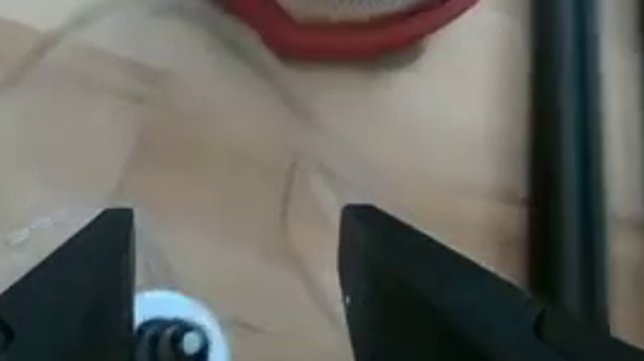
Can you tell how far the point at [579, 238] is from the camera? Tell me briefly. The point at [579, 238] appears at a camera distance of 30.5 cm.
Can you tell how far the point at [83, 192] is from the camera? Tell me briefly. The point at [83, 192] appears at a camera distance of 25.8 cm.
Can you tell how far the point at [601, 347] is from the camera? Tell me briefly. The point at [601, 347] appears at a camera distance of 7.4 cm.
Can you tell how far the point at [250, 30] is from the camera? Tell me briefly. The point at [250, 30] appears at a camera distance of 30.5 cm.
